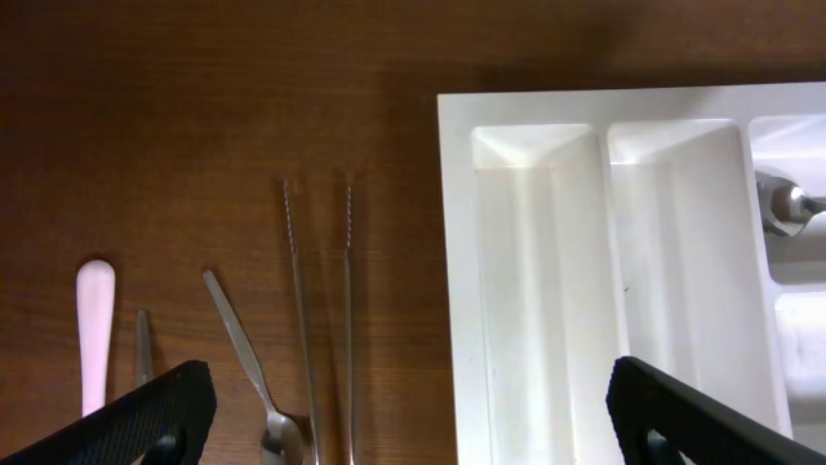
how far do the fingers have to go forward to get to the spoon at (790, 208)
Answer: 6.8 inches
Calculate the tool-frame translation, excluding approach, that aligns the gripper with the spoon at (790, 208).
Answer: Right 9.4 inches, down 1.1 inches
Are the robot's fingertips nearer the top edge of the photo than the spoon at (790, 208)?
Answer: No
